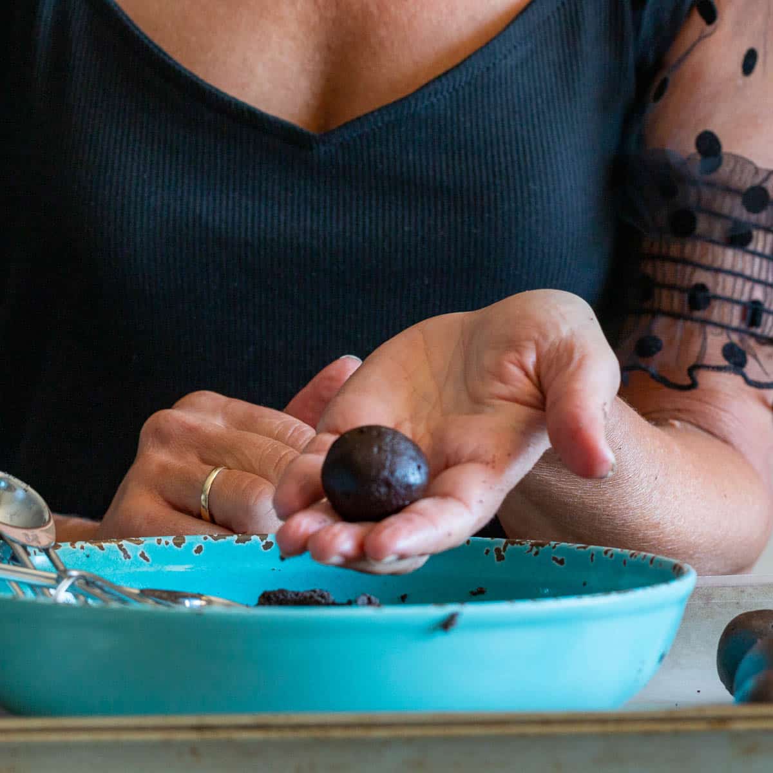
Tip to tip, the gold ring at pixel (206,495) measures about 2.1 cm.
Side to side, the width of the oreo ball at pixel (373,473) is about 3.1 cm.
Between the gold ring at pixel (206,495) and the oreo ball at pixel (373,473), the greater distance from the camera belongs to the gold ring.
